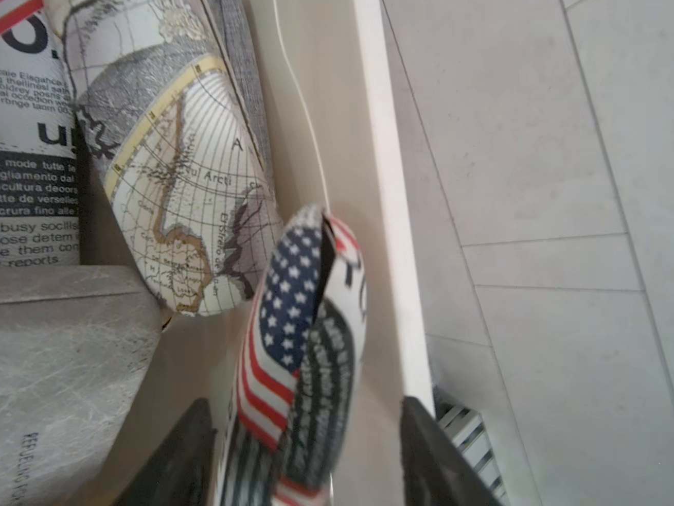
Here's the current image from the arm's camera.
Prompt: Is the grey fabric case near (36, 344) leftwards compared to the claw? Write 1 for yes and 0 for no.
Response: 1

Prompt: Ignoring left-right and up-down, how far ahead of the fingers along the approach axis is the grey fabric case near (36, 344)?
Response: Roughly 0.017 metres.

